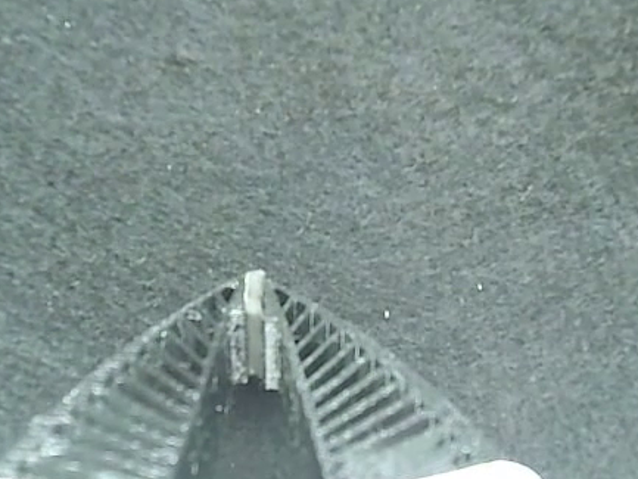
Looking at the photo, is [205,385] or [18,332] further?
[18,332]

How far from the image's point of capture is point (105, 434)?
9.2 centimetres

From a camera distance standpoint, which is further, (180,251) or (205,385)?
(180,251)

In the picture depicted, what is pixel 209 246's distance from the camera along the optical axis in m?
0.143

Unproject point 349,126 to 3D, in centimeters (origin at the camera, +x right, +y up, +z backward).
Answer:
(0.6, 2.4, -13.8)

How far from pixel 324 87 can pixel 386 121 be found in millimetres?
15

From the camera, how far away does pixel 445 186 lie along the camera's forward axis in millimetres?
140

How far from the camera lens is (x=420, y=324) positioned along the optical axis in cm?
14.4

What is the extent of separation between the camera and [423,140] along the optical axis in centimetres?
13.9

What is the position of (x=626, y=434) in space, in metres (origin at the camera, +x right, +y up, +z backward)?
(0.065, -0.041, -0.146)

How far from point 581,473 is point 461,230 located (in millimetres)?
58

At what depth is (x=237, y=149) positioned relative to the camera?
0.140 metres

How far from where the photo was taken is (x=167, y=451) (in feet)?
0.293

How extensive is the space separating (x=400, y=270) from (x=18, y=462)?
0.267 ft

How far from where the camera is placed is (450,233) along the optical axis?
0.463 feet

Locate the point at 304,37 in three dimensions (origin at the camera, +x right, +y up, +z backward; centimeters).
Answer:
(-0.3, 4.2, -13.6)

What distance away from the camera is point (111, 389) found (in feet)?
0.323

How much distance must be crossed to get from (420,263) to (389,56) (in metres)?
0.044

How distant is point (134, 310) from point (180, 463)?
0.061 m
